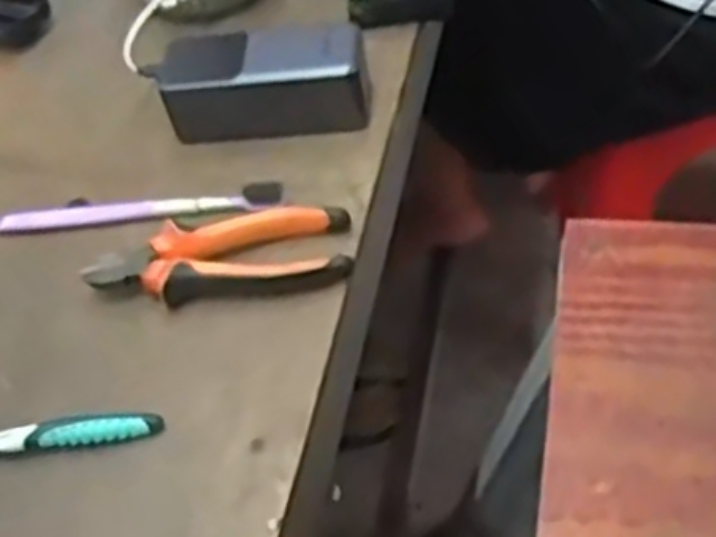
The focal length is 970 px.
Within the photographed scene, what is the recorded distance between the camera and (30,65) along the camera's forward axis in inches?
28.49

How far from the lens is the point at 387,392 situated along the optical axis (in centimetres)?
129.2

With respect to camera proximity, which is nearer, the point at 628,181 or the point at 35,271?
the point at 35,271

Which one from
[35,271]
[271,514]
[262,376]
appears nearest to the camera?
[271,514]

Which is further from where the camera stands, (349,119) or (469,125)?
(469,125)

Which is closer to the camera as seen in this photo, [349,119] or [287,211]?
[287,211]

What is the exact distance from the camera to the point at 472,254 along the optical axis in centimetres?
128.4

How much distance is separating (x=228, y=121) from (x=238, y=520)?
0.904 feet

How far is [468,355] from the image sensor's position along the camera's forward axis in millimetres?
1269

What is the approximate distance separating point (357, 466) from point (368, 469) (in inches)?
0.67

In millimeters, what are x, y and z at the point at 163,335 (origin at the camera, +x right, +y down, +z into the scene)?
(-108, 37, 547)

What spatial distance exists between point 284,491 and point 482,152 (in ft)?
2.367

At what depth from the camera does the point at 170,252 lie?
0.557 metres

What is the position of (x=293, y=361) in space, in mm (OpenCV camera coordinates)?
(-34, 50, 525)

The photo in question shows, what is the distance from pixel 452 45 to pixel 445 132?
11.8cm

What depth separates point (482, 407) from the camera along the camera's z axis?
49.79 inches

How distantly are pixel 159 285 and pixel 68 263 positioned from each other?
77mm

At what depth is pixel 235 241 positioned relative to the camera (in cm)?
55.8

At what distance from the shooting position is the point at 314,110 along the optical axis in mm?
633

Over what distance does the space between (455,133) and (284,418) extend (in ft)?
2.239

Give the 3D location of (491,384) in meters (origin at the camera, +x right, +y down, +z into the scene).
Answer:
(0.176, 0.152, 1.273)

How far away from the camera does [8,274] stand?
59.5 cm

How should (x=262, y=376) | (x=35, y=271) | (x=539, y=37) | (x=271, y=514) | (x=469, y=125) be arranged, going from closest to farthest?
(x=271, y=514) → (x=262, y=376) → (x=35, y=271) → (x=539, y=37) → (x=469, y=125)
